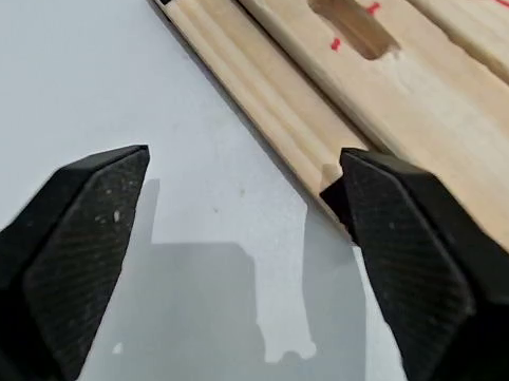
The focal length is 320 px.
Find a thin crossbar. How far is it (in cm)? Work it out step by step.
Position in the image: (259, 86)
Edge pixels: (226, 91), (276, 48)
Apparent span = sqrt((276 - 226)^2 + (91 - 48)^2) = 66 px
Actual span: about 2.9 cm
Distance = focal length * actual span / apparent span = 320 * 2.9 / 66 = 14.1 cm
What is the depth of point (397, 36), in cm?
12.3
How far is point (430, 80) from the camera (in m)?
0.116
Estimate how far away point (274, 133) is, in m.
0.124
